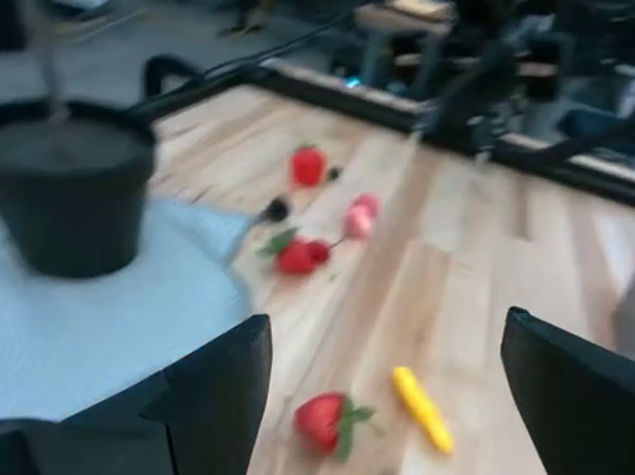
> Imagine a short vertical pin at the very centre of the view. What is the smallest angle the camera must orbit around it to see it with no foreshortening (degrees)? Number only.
34
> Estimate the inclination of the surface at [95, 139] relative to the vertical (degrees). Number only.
86
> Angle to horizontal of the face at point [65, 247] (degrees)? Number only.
83
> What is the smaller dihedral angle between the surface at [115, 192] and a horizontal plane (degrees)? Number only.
77
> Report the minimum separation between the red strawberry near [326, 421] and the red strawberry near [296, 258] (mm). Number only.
134
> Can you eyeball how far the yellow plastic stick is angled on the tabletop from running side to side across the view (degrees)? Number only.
64
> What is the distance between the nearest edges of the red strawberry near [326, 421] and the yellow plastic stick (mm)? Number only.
25
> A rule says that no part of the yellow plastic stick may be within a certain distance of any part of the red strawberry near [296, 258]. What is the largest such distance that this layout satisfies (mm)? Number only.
115
